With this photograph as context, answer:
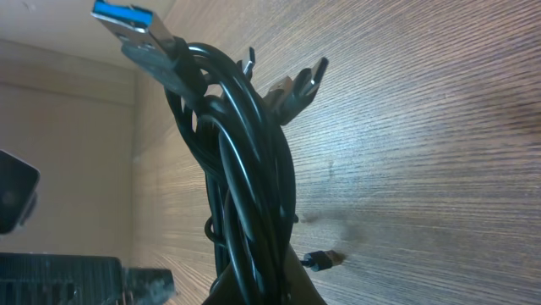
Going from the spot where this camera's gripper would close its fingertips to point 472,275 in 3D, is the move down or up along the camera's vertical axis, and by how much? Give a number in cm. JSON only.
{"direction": "down", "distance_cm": 2.8}

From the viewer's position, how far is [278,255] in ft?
0.236

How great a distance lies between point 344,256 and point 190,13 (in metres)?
0.467

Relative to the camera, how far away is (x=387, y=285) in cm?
17.3

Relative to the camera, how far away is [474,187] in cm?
14.0

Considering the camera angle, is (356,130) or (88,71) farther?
(88,71)

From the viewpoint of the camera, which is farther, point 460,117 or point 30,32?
point 30,32

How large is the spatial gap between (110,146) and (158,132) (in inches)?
10.29

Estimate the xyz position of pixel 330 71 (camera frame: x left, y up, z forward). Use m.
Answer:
(-0.051, 0.065, 0.221)

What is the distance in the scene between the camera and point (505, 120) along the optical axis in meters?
0.132

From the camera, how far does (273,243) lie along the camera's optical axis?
72 millimetres

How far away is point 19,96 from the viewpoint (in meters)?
0.656

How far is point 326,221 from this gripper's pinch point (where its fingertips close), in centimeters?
13.1

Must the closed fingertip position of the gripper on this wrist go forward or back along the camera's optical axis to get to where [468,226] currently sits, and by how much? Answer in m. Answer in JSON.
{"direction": "forward", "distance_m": 0.046}

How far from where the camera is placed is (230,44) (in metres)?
0.358

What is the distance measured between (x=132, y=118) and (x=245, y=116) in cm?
83.0

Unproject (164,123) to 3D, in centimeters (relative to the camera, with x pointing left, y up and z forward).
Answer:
(21.4, 5.9, 56.6)

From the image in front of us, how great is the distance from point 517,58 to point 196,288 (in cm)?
42.9

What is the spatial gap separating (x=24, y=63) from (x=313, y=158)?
806 mm

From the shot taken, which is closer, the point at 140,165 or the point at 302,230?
the point at 302,230

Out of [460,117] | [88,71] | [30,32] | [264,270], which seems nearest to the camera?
[264,270]

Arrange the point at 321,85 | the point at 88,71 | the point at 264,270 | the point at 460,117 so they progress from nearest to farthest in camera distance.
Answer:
1. the point at 264,270
2. the point at 460,117
3. the point at 321,85
4. the point at 88,71

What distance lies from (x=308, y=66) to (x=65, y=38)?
2.290 feet

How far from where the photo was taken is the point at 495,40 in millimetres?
137

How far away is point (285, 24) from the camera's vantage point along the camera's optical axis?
0.887 ft

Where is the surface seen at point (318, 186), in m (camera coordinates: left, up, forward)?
(-0.041, -0.028, 0.225)

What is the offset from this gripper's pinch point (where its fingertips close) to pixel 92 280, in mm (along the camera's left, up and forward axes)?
(66, -14, 8)
